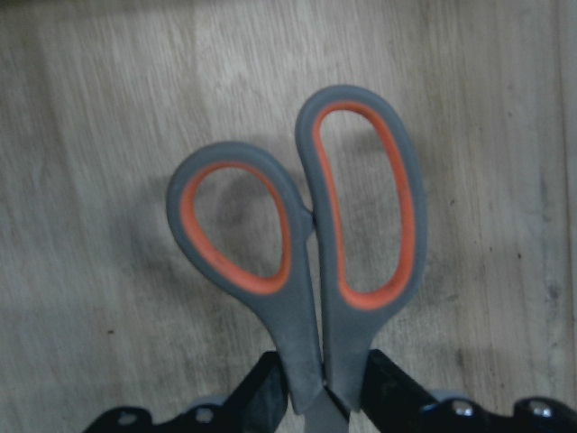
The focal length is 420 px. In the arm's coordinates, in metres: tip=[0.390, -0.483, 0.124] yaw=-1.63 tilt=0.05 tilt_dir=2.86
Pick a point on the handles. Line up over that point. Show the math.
Handles: at (306, 307)
Going straight down, the gripper lands at: (321, 367)
Error right in the picture ≈ -0.006 m
Error up in the picture ≈ 0.034 m
Picture right, in the arm's axes = (cos(yaw), sin(yaw)) = (cos(-1.63), sin(-1.63)) = (-0.059, -0.998)
Picture up, in the arm's axes = (-sin(yaw), cos(yaw)) = (0.998, -0.059)
Move = error right × picture right + error up × picture up = -0.006 × (-0.059, -0.998) + 0.034 × (0.998, -0.059) = (0.034, 0.004) m
Target = tip + move = (0.390, -0.483) + (0.034, 0.004) = (0.424, -0.479) m
Distance to move = √(0.034² + 0.004²) = 0.034 m
Already lined up (within 0.02 m)? 0.034 ≥ 0.02, so no
